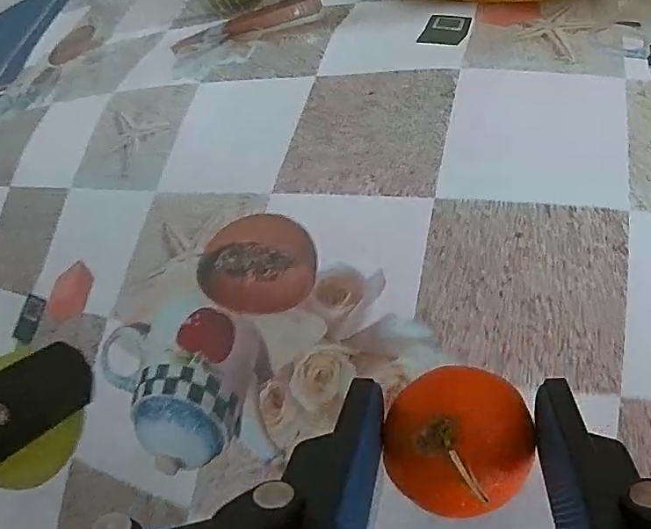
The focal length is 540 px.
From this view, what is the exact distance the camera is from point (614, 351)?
0.462 feet

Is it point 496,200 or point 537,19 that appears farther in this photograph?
point 537,19

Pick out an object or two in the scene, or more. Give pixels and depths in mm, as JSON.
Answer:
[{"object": "orange tangerine", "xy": [459, 441], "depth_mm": 109}]

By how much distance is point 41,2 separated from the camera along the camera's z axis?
472 millimetres

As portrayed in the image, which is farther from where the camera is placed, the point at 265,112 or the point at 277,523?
the point at 265,112

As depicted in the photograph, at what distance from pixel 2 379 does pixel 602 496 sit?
12.9 centimetres

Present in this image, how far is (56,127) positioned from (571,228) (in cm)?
30.0

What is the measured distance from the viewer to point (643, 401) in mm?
131

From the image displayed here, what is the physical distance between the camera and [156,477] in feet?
0.60

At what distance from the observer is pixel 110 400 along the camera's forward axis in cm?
20.5

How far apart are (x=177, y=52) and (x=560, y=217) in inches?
9.31

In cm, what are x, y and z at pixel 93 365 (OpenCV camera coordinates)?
(-10.2, 4.3, 21.6)

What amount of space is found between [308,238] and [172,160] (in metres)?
0.09

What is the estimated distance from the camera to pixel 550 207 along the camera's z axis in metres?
0.17

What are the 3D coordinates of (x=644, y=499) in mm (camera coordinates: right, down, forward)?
(47, 37, 67)

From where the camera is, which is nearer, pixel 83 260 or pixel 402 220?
pixel 402 220

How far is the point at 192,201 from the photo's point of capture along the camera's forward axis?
0.23m

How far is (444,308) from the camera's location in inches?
6.61
